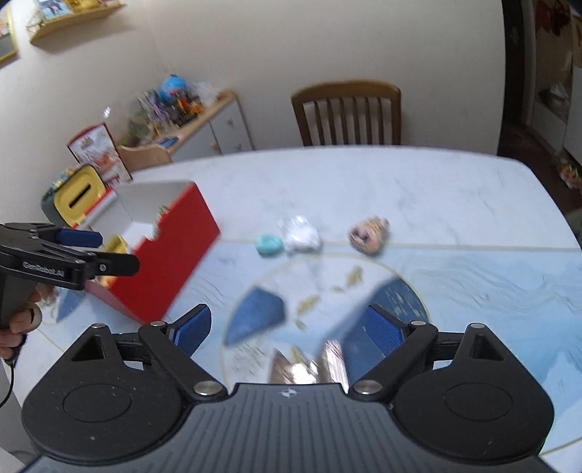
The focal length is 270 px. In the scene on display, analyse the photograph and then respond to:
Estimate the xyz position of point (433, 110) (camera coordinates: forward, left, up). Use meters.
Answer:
(0.988, -0.649, 0.593)

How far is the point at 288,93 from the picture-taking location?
1.11m

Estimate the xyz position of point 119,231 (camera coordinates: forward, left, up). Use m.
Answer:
(0.531, 0.384, 0.025)

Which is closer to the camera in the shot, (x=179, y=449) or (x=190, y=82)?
(x=179, y=449)

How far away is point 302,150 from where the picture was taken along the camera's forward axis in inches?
24.00

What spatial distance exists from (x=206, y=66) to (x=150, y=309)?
119.9cm

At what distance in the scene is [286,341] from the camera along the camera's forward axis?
298 millimetres

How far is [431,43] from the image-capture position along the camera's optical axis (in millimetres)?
770

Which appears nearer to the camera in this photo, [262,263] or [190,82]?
[262,263]

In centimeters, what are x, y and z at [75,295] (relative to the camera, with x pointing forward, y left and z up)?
(43.7, 45.1, -11.1)

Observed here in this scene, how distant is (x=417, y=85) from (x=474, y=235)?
0.93 m

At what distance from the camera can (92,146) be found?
0.63 meters

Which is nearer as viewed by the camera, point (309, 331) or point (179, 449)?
point (179, 449)

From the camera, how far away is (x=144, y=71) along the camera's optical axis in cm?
95.2

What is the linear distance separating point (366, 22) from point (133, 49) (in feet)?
3.36

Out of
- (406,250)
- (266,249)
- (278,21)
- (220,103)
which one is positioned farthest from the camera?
(220,103)

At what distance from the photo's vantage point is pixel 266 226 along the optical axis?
1.471 feet

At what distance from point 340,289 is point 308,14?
109.5cm

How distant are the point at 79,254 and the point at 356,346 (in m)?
0.28

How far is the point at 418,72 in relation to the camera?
0.89 meters

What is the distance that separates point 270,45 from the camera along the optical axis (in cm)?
94.5

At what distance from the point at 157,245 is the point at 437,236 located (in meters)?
0.39

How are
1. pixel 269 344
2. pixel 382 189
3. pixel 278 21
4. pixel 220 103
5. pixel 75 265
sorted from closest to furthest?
pixel 75 265, pixel 269 344, pixel 382 189, pixel 278 21, pixel 220 103
